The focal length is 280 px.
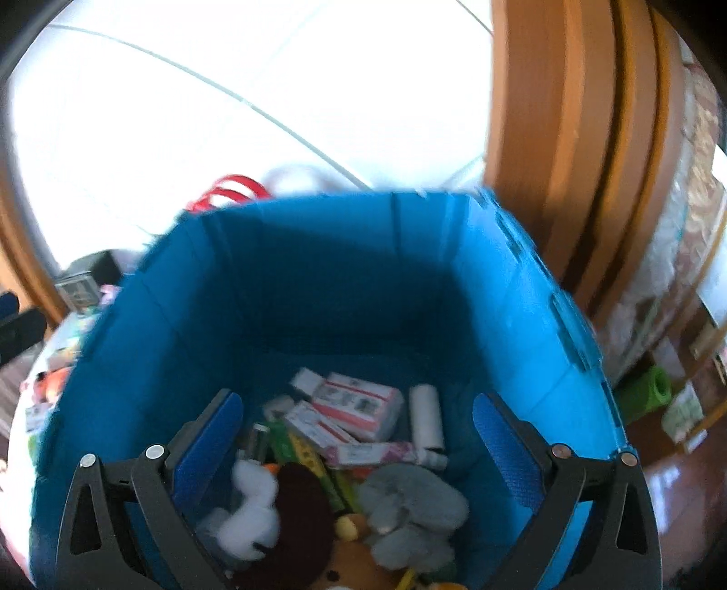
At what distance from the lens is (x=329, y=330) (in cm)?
45.0

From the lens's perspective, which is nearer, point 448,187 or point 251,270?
point 251,270

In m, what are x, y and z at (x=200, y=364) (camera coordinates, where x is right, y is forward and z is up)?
(-0.205, 0.318, -0.072)

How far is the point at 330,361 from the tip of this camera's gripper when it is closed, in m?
0.355

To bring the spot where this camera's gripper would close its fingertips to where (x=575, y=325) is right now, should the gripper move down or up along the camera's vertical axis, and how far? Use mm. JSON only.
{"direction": "up", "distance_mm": 26}

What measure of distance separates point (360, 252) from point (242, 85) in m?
0.392

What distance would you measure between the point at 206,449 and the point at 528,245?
0.799 feet

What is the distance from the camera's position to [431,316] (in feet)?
1.383

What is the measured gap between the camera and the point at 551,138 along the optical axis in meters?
0.309

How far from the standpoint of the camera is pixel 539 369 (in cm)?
16.4

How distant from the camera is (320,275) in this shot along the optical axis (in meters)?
0.380

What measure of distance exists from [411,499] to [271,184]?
0.567 metres

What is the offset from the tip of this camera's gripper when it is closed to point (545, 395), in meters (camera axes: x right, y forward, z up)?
(0.126, 0.023, -0.022)

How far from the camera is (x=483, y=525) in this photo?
193 mm

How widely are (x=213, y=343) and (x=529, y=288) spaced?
37.8cm

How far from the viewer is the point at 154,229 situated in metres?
0.554

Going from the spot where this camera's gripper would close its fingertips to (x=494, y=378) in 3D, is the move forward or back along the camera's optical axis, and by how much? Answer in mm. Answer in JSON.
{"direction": "forward", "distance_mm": 106}

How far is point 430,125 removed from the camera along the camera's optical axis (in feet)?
1.370

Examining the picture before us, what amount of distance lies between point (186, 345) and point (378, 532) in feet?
0.989

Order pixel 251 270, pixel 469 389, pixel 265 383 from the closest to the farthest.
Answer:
pixel 469 389 < pixel 251 270 < pixel 265 383

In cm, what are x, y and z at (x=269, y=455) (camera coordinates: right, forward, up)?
(-11.7, 32.2, -19.5)

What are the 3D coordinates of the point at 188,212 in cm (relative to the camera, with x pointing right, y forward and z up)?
(-22.7, 31.0, 12.9)

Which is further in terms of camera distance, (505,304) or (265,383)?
(265,383)

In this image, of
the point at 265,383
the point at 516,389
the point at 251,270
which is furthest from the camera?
the point at 265,383

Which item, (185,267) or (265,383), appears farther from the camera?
(265,383)

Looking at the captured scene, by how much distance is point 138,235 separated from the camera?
55.9 cm

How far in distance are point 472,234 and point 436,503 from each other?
0.958 ft
